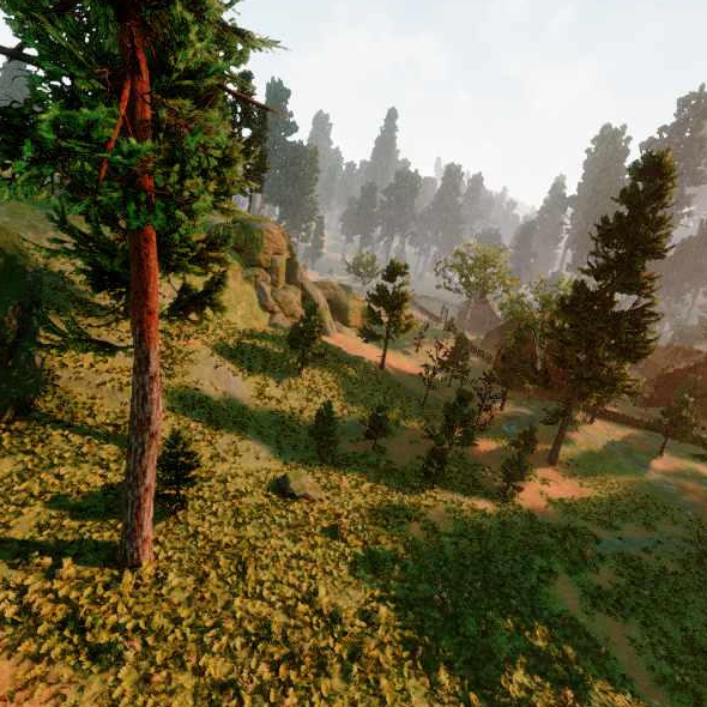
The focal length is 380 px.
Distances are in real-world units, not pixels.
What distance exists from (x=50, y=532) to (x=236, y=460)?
844 cm

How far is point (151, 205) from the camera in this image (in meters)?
6.85

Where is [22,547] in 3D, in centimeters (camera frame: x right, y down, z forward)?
(-957, 558, 1097)

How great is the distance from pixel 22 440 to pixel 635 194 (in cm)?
3660

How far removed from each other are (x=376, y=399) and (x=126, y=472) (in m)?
25.1

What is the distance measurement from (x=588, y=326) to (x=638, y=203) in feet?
29.5

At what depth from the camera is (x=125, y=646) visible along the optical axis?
8740 mm

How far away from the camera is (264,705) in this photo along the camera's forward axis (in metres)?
8.89

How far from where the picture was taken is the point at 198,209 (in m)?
7.36

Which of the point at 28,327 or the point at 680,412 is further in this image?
the point at 680,412

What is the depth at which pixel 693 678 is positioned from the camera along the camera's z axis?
1596 cm

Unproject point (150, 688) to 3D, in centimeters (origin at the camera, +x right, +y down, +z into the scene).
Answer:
(-436, 717, 823)

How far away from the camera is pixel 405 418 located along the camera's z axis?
33906 mm

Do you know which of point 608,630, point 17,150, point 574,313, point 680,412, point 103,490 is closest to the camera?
point 17,150

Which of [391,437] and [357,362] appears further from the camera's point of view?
[357,362]

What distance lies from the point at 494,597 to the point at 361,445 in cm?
1334

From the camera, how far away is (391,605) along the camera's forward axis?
13.4 meters

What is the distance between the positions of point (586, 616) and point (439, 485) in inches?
379

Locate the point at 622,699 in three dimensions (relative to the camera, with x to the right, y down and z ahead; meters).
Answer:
(9.61, 12.37, 14.05)

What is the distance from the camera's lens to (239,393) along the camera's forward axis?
1018 inches

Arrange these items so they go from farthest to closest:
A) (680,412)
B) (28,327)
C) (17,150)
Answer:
(680,412)
(28,327)
(17,150)

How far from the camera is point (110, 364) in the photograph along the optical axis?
69.1 feet

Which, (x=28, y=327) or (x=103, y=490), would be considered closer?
(x=103, y=490)
